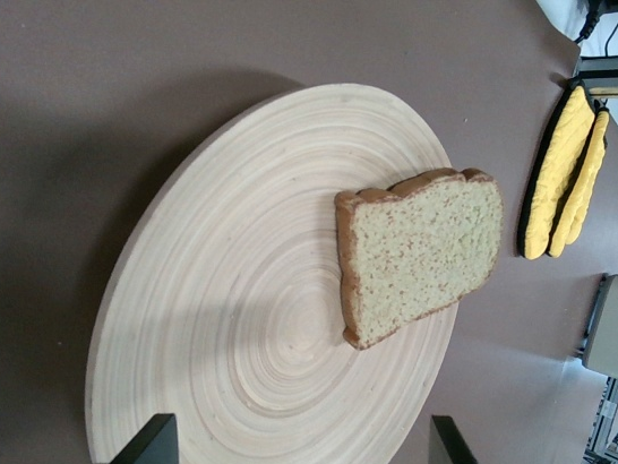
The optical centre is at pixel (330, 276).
from the fingertips to the bread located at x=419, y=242, what's the x, y, z offset in centimeters? axes are x right, y down, z forward. -> (7.4, -8.6, 15.0)
